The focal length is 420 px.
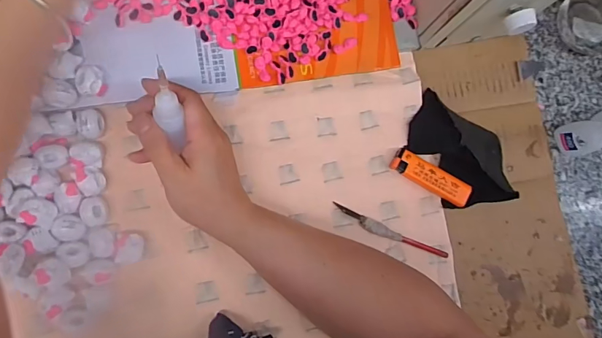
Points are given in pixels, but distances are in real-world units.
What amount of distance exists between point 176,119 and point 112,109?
9.4 cm

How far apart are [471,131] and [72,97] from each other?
0.36m

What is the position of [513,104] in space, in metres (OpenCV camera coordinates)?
(0.220, -0.067, 0.432)

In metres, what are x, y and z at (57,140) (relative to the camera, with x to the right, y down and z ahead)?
(-0.208, -0.024, 0.355)

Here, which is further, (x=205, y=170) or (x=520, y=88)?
(x=520, y=88)

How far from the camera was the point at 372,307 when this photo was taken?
1.082 ft

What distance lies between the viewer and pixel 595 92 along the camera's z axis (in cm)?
45.3

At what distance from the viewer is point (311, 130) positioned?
1.301ft

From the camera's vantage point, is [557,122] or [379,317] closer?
[379,317]

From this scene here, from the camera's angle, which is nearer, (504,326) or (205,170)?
(205,170)

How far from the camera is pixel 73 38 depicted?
351mm

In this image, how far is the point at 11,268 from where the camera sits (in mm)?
311

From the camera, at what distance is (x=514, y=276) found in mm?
409

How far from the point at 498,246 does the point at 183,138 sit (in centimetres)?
31.6

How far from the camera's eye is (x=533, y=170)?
1.408 ft

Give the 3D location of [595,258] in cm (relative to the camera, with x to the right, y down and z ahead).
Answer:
(30.2, 9.1, 43.0)

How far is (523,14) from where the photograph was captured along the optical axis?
1.163 ft

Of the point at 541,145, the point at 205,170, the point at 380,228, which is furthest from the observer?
the point at 541,145

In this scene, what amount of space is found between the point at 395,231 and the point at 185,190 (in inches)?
7.91

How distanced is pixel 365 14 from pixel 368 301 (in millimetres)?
262

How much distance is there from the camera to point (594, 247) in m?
0.43

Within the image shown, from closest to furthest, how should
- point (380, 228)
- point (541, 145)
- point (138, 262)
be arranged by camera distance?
1. point (138, 262)
2. point (380, 228)
3. point (541, 145)

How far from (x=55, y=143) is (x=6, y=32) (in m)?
0.12
